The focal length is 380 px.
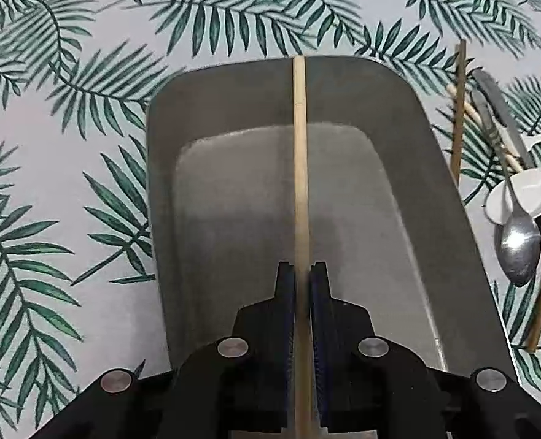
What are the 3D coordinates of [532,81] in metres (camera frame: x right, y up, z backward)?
(0.224, 0.115, -0.251)

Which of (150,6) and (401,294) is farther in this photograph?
(150,6)

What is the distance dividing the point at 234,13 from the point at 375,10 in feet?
0.372

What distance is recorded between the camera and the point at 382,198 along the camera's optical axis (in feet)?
0.651

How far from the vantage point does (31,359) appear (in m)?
0.155

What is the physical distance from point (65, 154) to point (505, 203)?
0.270m

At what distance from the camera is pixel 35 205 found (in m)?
0.184

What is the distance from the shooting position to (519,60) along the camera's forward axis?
10.19 inches

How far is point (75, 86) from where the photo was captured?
21.4cm

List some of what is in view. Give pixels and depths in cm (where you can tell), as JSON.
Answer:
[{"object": "light wooden chopstick", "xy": [299, 156]}, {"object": "steel tray", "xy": [206, 107], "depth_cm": 17.8}, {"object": "knife", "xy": [497, 107], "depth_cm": 23.0}]

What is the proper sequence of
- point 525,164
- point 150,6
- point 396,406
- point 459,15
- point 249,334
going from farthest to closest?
point 459,15
point 150,6
point 525,164
point 249,334
point 396,406

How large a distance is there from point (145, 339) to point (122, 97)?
14.3 centimetres

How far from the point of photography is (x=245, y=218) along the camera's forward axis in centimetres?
18.8

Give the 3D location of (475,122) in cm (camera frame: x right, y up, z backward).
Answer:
(14.2, 6.5, -22.8)

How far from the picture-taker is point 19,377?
0.494 ft

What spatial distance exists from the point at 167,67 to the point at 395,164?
0.153 meters

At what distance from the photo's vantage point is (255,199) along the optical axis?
0.192 metres

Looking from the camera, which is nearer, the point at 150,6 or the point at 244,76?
the point at 244,76
